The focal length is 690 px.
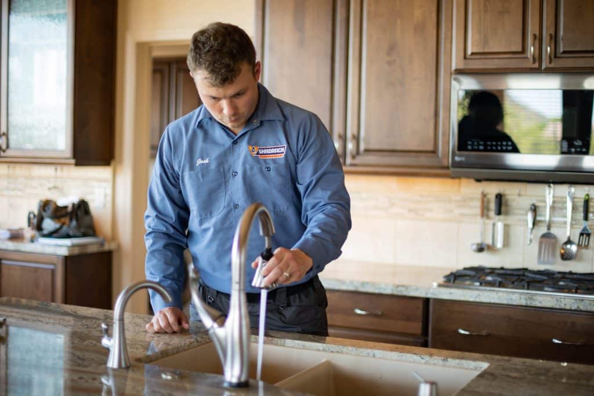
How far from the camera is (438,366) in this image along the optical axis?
5.15 feet

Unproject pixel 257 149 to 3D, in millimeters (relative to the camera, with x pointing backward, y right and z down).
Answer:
(-2016, -116, -142)

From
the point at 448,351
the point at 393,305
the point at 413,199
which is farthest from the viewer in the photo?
the point at 413,199

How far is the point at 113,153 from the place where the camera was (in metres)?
4.25

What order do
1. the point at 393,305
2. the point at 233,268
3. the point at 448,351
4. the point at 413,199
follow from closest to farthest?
the point at 233,268 < the point at 448,351 < the point at 393,305 < the point at 413,199

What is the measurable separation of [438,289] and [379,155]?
0.71m

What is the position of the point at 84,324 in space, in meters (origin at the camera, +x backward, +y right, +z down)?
(-1.84, -0.57, 0.34)

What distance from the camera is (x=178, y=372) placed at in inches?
55.1

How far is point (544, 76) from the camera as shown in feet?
9.70

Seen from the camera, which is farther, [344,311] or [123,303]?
[344,311]

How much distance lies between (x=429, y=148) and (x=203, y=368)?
1796mm

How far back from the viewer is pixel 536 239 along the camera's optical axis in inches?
130

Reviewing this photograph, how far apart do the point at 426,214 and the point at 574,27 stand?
1.12m

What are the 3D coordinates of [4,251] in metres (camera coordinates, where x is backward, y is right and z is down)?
(-3.96, -1.68, 0.31)

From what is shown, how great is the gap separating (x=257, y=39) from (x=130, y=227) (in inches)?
58.8

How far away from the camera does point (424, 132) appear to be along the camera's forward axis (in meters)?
3.16

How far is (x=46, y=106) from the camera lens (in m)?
4.03

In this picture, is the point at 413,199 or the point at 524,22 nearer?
the point at 524,22

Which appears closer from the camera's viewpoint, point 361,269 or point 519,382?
point 519,382

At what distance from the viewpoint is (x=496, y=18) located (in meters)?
3.01

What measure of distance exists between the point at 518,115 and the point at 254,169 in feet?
4.92

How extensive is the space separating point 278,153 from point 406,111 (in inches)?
51.9

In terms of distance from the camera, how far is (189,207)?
6.79 ft
